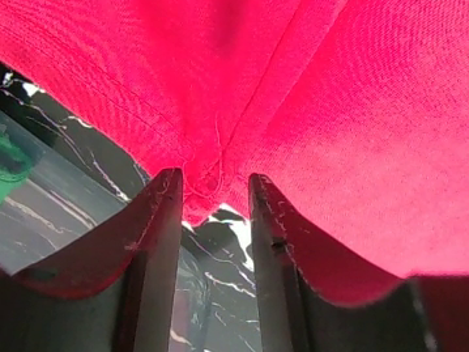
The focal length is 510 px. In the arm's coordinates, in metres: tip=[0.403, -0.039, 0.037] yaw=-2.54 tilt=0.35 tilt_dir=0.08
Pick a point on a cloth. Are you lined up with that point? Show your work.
Cloth: at (363, 0)
Spot straight below the gripper: (228, 151)
Offset right in the picture ≈ 0.031 m
Offset up in the picture ≈ 0.050 m
Picture right, in the arm's axes = (cos(yaw), sin(yaw)) = (cos(-2.54), sin(-2.54)) = (-0.824, -0.566)
Picture up, in the arm's axes = (-sin(yaw), cos(yaw)) = (0.566, -0.824)
Move = offset right × picture right + offset up × picture up = 0.031 × (-0.824, -0.566) + 0.050 × (0.566, -0.824) = (0.003, -0.059) m
Target = tip + move = (0.403, -0.039) + (0.003, -0.059) = (0.406, -0.098) m
Length of the move = √(0.003² + (-0.059)²) = 0.059 m
Lined up (within 0.02 m)? 0.059 ≥ 0.02, so no
